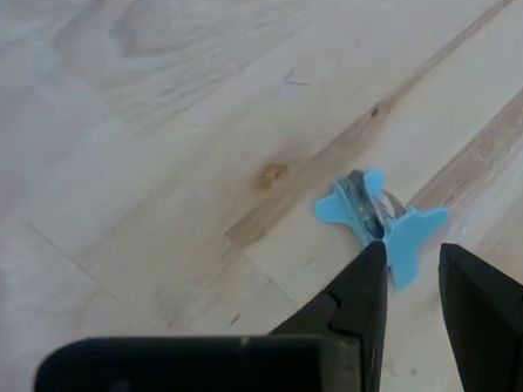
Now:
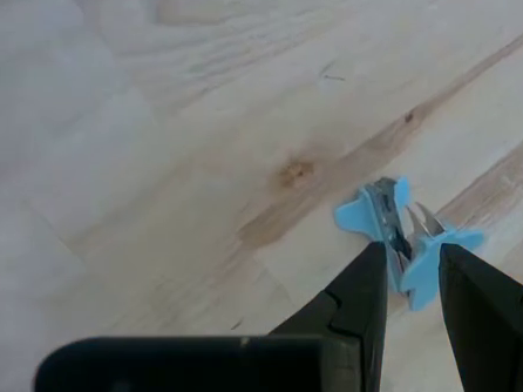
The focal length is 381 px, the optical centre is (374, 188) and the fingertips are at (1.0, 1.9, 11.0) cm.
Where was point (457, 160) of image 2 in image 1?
[427, 145]
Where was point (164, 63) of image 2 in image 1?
[138, 92]
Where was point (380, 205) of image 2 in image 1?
[355, 196]
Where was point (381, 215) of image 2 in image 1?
[358, 205]
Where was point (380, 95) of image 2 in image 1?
[343, 94]
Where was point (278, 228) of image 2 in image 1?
[261, 227]
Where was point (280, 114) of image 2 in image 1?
[251, 124]
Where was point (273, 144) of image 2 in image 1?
[248, 152]
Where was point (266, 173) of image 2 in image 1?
[245, 178]
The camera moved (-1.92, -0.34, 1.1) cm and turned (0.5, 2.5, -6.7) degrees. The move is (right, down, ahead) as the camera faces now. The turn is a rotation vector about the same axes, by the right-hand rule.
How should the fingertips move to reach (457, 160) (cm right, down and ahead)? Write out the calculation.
Same point in image 1: (427, 145)
Lens distortion: small
Without the rotation = (427, 145) rotated by (-0.5, -2.5, 6.7) degrees = (415, 154)
Parallax in x = 415 - 457 = -42 px
Pixels from centre = 415 - 374 = 41 px
Depth = (focal length * move right - pixels from centre * move ahead) / parallax = (381 * (-1.92) - 41 * 1.1) / (-42) = (-731.52 - 45.1) / (-42) = -776.62 / (-42) = 18.5 cm
Right of the camera = (x - centre x) * depth / focal length = (457 - 374) * 18.5 / 381 = 4.0 cm
Down from the camera = (y - centre y) * depth / focal length = (160 - 188) * 18.5 / 381 = -1.4 cm
Offset = (right, down, depth) - fingertips = (4.0, -1.4, 18.5) - (1.0, 1.9, 11.0) = (3.0, -3.3, 7.5) cm
Between the fingers? no
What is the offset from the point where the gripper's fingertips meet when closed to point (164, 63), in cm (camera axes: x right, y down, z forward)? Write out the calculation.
Same point in image 1: (138, 92)
Lens distortion: small
Without the rotation = (138, 92) rotated by (-0.5, -2.5, 6.7) degrees = (128, 64)
Parallax in x = 128 - 164 = -36 px
Pixels from centre = 128 - 374 = -246 px
Depth = (focal length * move right - pixels from centre * move ahead) / parallax = (381 * (-1.92) - (-246) * 1.1) / (-36) = (-731.52 - (-270.6)) / (-36) = -460.92 / (-36) = 12.8 cm
Right of the camera = (x - centre x) * depth / focal length = (164 - 374) * 12.8 / 381 = -7.1 cm
Down from the camera = (y - centre y) * depth / focal length = (63 - 188) * 12.8 / 381 = -4.2 cm
Offset = (right, down, depth) - fingertips = (-7.1, -4.2, 12.8) - (1.0, 1.9, 11.0) = (-8.1, -6.1, 1.8) cm
Between the fingers? no
